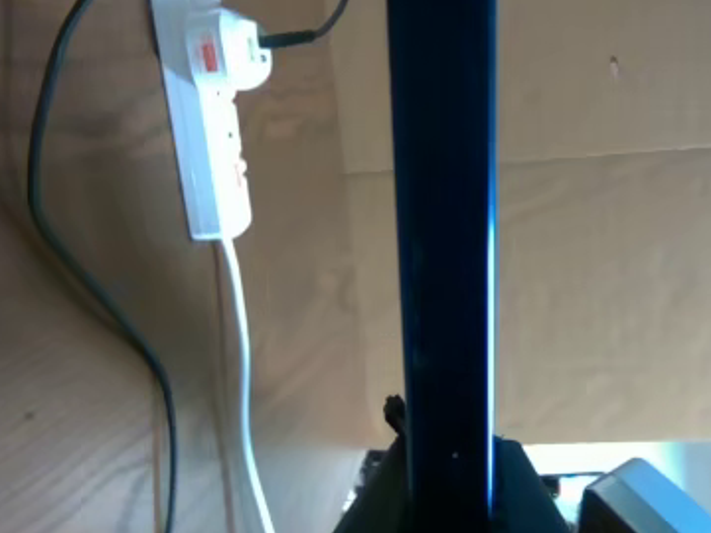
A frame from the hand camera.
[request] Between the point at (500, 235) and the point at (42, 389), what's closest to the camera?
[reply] the point at (42, 389)
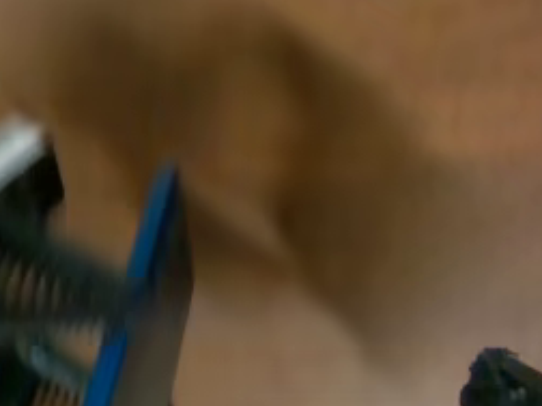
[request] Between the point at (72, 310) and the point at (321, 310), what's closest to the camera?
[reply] the point at (72, 310)
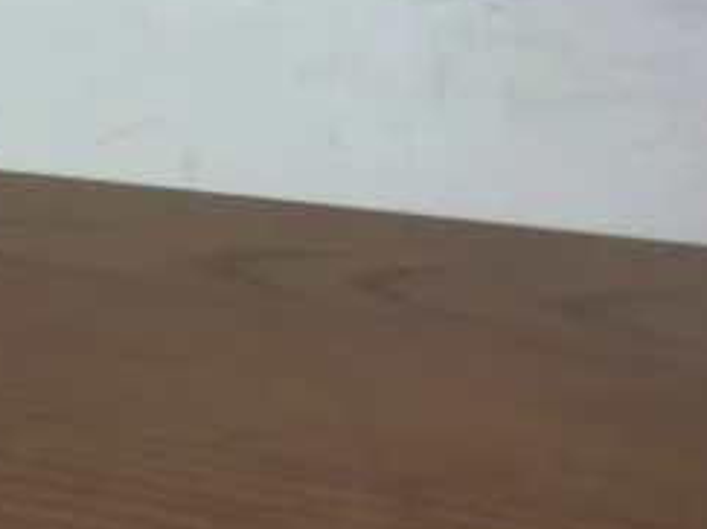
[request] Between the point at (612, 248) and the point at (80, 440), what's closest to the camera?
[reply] the point at (80, 440)
